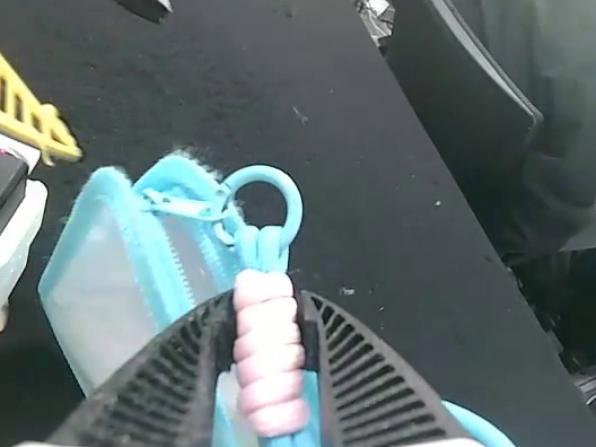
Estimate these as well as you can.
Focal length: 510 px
**Question:** Distance from the spot at (358, 114) to the spot at (104, 35) in centimeters? Number only.
**Answer:** 27.4

**Question:** Roughly how far is the spot at (226, 270) from the spot at (342, 137) in the actual scene in centimeters? Number only.
**Answer:** 40.7

**Question:** Find the distance between the spot at (358, 114) and the camera. Report lengths in centimeters. Number only.
**Answer:** 58.0

